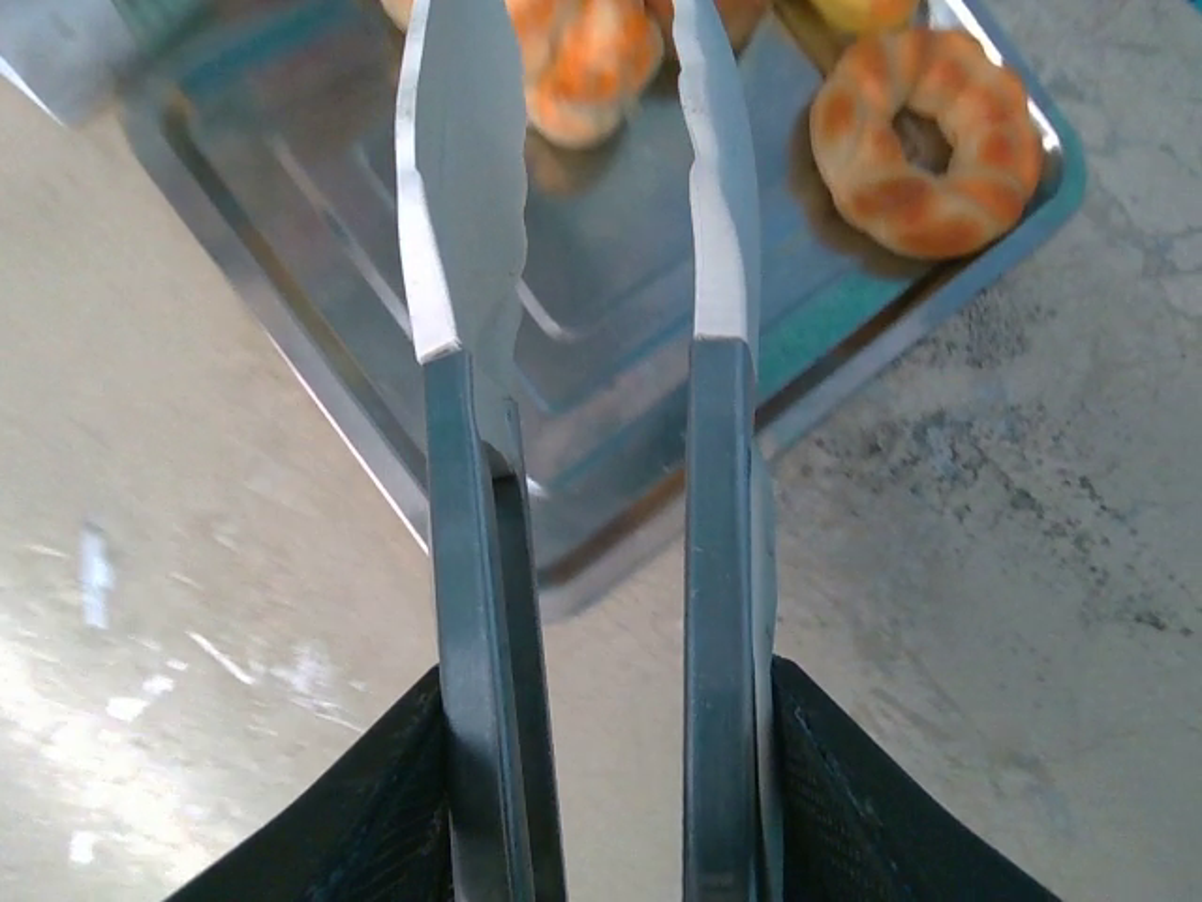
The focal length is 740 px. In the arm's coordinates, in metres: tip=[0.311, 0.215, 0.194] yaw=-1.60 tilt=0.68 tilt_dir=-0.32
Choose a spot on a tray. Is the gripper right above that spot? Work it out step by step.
Tray: pixel (260, 130)
Spot straight below the gripper: (612, 697)
Error right in the picture ≈ -0.095 m
Error up in the picture ≈ 0.182 m
Picture right, in the arm's axes = (cos(yaw), sin(yaw)) = (cos(-1.60), sin(-1.60)) = (-0.029, -1.000)
Picture up, in the arm's axes = (-sin(yaw), cos(yaw)) = (1.000, -0.029)
Move = error right * picture right + error up * picture up = -0.095 * (-0.029, -1.000) + 0.182 * (1.000, -0.029) = (0.185, 0.090) m
Goal = tip + move = (0.311, 0.215) + (0.185, 0.090) = (0.496, 0.305) m
Distance to move = sqrt(0.185^2 + 0.090^2) = 0.206 m
Lined up (within 0.02 m)? 0.206 >= 0.02, so no
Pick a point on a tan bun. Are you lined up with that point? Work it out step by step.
Tan bun: pixel (924, 215)
Spot straight below the gripper: (612, 697)
Error right in the picture ≈ 0.168 m
Error up in the picture ≈ 0.160 m
Picture right, in the arm's axes = (cos(yaw), sin(yaw)) = (cos(-1.60), sin(-1.60)) = (-0.029, -1.000)
Picture up, in the arm's axes = (-sin(yaw), cos(yaw)) = (1.000, -0.029)
Move = error right * picture right + error up * picture up = 0.168 * (-0.029, -1.000) + 0.160 * (1.000, -0.029) = (0.155, -0.173) m
Goal = tip + move = (0.311, 0.215) + (0.155, -0.173) = (0.466, 0.042) m
Distance to move = sqrt(0.155^2 + (-0.173)^2) = 0.232 m
Lined up (within 0.02 m)? 0.232 >= 0.02, so no
